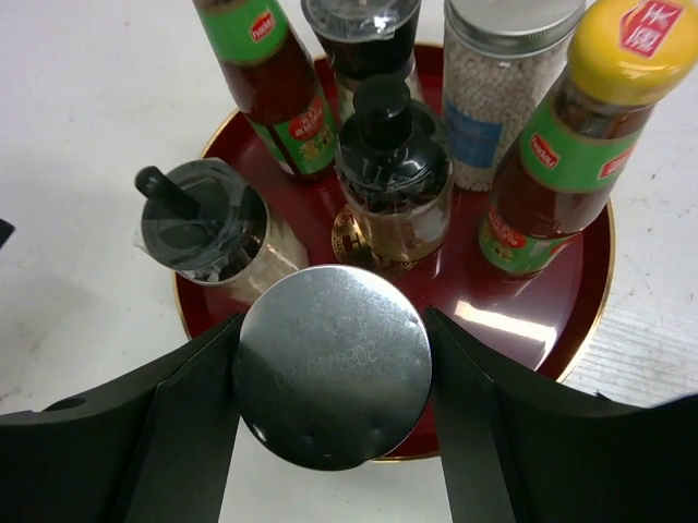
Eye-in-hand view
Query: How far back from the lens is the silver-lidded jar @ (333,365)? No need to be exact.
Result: About 11 centimeters from the camera.
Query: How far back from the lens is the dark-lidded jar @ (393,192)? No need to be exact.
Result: About 21 centimeters from the camera.
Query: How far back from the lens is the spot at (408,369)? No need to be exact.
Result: About 11 centimeters from the camera.
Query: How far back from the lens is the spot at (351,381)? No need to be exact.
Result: About 11 centimeters from the camera.
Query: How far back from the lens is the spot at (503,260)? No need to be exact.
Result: About 26 centimeters from the camera.
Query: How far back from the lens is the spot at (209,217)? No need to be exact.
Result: About 22 centimeters from the camera.
